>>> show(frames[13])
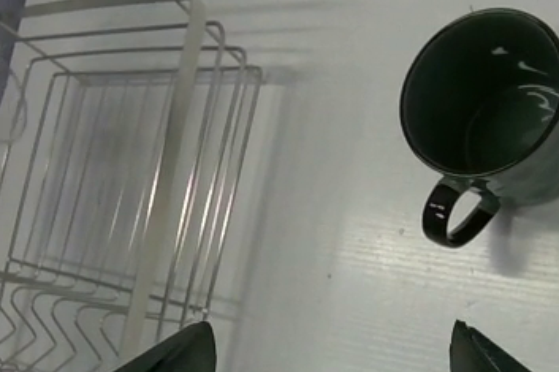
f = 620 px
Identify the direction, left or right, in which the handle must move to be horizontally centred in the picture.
Left.
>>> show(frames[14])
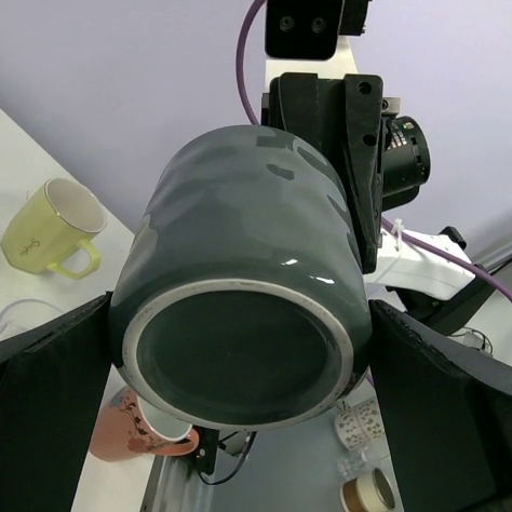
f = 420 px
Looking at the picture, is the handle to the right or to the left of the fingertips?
Left.
